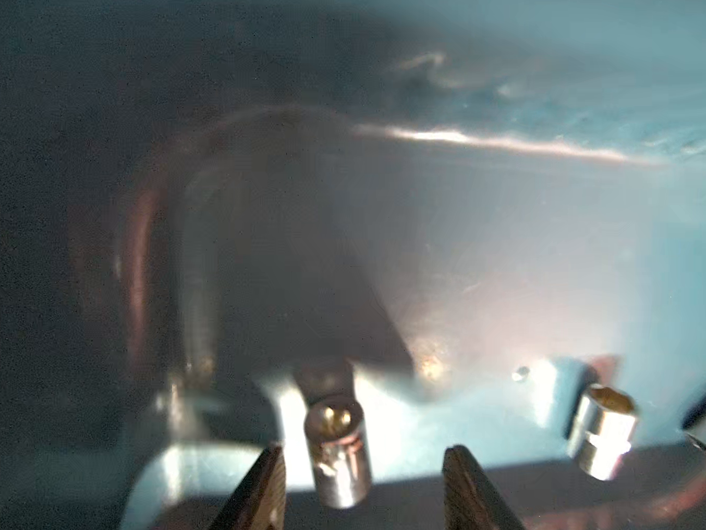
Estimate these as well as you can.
the fat chrome socket at (606,418) depth from viewpoint ... 11.3 centimeters
est. length of the fat chrome socket at (606,418) ... 2.9 centimeters
